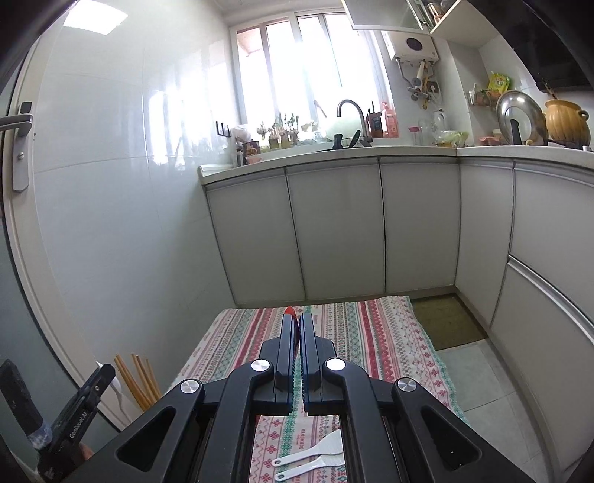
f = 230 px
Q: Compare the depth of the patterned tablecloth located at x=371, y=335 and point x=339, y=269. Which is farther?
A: Point x=339, y=269
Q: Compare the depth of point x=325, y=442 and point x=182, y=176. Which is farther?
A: Point x=182, y=176
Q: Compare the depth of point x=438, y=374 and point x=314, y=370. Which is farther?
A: Point x=438, y=374
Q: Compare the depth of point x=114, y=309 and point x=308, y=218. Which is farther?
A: Point x=308, y=218
